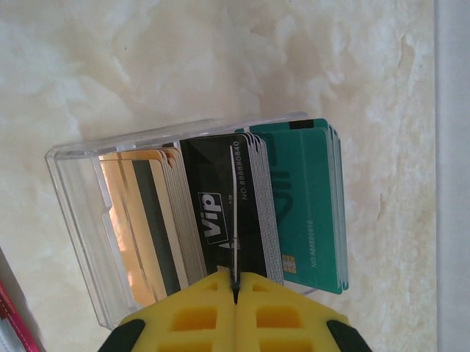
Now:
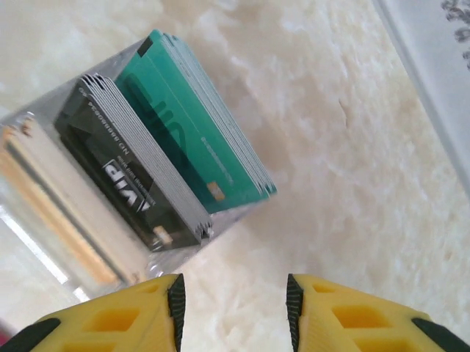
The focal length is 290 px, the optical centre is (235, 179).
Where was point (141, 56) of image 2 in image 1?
[291, 128]
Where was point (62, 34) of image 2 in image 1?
[197, 51]
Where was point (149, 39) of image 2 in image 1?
[312, 122]
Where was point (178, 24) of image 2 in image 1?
[291, 79]
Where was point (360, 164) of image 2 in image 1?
[374, 255]
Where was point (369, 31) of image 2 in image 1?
[424, 142]
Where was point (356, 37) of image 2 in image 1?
[413, 143]
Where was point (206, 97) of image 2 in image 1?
[335, 192]
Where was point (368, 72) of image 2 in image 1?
[410, 176]
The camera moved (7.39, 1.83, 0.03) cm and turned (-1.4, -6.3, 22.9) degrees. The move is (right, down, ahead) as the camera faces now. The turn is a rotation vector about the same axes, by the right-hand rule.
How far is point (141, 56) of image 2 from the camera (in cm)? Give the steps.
Same point in image 1: (291, 128)
Lens distortion: small
Without the rotation = (291, 128) rotated by (1.4, 6.3, -22.9) degrees = (298, 95)
Shift in x = 298 − 141 = 157 px
Pixels from centre = 298 − 235 = 63 px
Depth = (focal length × move right − pixels from centre × move ahead) ÷ shift = (290 × 7.39 − 63 × 0.03) ÷ 157 = (2143.1 − 1.89) ÷ 157 = 2141.21 ÷ 157 = 13.6 cm
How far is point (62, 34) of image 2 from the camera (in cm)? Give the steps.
Same point in image 1: (197, 51)
Lens distortion: small
Without the rotation = (197, 51) rotated by (1.4, 6.3, -22.9) degrees = (180, 64)
Shift in x = 180 − 62 = 118 px
Pixels from centre = 180 − 235 = -55 px
Depth = (focal length × move right − pixels from centre × move ahead) ÷ shift = (290 × 7.39 − (-55) × 0.03) ÷ 118 = (2143.1 − (-1.65)) ÷ 118 = 2144.75 ÷ 118 = 18.2 cm
